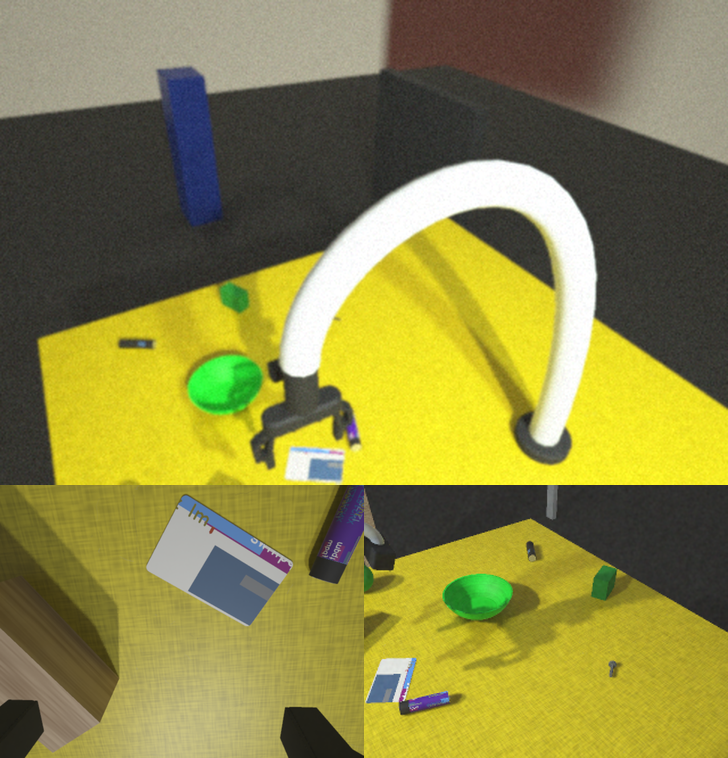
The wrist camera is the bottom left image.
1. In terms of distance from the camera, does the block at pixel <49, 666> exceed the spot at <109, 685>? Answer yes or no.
No.
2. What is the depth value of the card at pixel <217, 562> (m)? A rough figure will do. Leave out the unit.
0.18
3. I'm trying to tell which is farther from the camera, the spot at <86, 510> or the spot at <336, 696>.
spot at <336, 696>
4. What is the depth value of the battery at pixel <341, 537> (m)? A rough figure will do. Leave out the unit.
0.16
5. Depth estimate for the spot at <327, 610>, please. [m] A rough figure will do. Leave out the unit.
0.19
